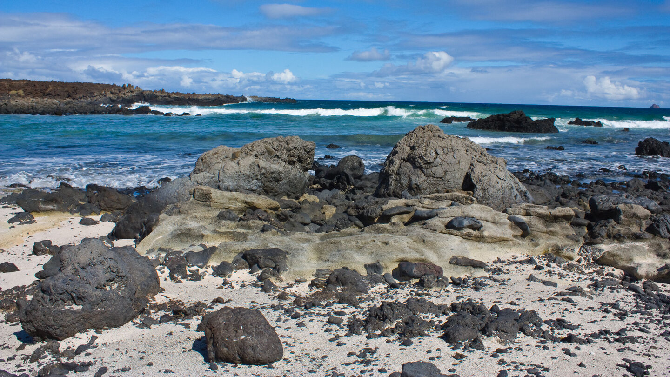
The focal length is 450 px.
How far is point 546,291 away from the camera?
15.3ft

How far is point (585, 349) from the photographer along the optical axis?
140 inches

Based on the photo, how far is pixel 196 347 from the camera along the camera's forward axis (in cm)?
358

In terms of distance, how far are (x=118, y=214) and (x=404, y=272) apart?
17.7 ft

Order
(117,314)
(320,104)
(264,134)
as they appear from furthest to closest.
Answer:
(320,104) → (264,134) → (117,314)

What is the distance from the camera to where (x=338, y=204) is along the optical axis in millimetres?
8086

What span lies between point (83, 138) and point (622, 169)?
71.6 ft

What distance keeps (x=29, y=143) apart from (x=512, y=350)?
2064 cm

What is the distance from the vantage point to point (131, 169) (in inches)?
512

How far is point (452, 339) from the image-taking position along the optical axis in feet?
11.9

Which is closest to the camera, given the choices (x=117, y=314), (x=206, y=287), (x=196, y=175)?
(x=117, y=314)

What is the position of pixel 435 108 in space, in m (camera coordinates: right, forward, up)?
(12.84, 58.09, 10.22)

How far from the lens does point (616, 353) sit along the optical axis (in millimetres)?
3500

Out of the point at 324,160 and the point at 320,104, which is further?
the point at 320,104

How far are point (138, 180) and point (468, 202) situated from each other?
27.5 ft

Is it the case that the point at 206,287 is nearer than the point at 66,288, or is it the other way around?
the point at 66,288

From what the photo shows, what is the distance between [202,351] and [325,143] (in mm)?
17728

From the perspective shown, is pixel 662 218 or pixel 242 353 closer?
pixel 242 353

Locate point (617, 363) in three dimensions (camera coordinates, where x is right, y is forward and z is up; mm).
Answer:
(2093, 3363, -1299)

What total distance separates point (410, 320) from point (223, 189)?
5074mm

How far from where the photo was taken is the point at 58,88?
54.1m

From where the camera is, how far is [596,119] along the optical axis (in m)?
44.8

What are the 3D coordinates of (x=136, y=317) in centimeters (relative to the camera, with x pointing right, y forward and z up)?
(-177, 405, -115)
